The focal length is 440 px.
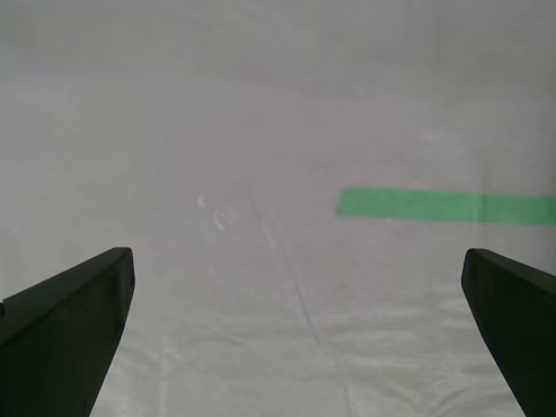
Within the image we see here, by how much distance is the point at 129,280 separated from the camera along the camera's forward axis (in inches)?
4.06

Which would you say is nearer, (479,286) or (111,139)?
(479,286)

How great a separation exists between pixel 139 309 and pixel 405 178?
0.193 meters

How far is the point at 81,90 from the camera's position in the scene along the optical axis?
0.283 meters

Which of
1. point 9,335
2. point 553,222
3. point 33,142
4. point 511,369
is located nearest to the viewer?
point 9,335

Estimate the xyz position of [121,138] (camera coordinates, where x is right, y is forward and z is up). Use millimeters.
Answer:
(-103, 284, 46)

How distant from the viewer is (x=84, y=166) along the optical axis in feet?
0.926

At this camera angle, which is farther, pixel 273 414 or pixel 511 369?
pixel 273 414

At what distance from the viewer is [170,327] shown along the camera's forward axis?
11.20 inches

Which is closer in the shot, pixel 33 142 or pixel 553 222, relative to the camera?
pixel 33 142

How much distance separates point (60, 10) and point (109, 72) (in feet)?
0.178

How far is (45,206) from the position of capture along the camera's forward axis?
0.280 metres

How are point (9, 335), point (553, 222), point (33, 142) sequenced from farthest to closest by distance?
point (553, 222) → point (33, 142) → point (9, 335)

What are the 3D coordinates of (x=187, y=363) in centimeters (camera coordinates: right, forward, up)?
(-5.9, 28.5, -10.0)

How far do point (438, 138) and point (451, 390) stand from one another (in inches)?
6.50

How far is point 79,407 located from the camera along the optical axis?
8.1 centimetres

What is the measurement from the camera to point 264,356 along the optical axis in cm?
28.8

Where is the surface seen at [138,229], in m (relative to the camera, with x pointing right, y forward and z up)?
(-0.091, 0.284, -0.014)

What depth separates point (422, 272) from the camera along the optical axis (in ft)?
0.968

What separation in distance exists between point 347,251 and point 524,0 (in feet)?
0.684

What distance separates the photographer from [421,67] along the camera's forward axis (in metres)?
0.296

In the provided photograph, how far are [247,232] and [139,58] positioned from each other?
0.446ft

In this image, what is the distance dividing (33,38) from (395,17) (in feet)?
0.794
